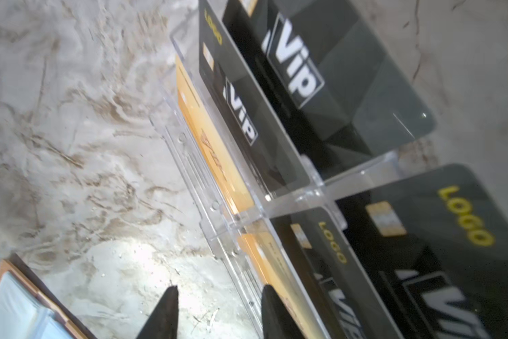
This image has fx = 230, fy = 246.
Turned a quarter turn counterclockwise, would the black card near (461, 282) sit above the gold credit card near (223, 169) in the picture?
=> Yes.
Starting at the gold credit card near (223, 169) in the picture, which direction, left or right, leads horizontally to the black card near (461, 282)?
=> Right.
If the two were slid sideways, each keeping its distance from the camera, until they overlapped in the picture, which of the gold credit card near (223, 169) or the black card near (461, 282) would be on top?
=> The black card.
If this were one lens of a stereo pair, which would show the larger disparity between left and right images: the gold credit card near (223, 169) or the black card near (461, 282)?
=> The black card.
